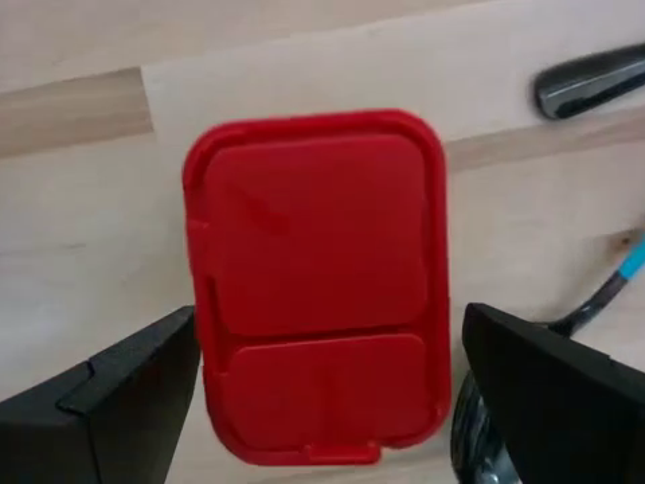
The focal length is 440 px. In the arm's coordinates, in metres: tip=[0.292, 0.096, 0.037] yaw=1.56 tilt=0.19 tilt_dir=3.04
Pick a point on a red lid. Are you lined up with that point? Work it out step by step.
Red lid: at (315, 190)
Where the gripper would land: (334, 322)
Gap right in the picture ≈ -0.007 m
Gap up in the picture ≈ 0.034 m
Picture right, in the arm's axes = (cos(yaw), sin(yaw)) = (cos(1.56), sin(1.56)) = (0.011, 1.000)
Picture up, in the arm's axes = (-sin(yaw), cos(yaw)) = (-1.000, 0.011)
Move = gap right * picture right + gap up * picture up = -0.007 * (0.011, 1.000) + 0.034 * (-1.000, 0.011) = (-0.034, -0.007) m
Goal = tip + move = (0.292, 0.096) + (-0.034, -0.007) = (0.258, 0.089) m
Length of the move = sqrt((-0.034)^2 + (-0.007)^2) = 0.035 m
Lined up (within 0.02 m)? 0.035 >= 0.02, so no
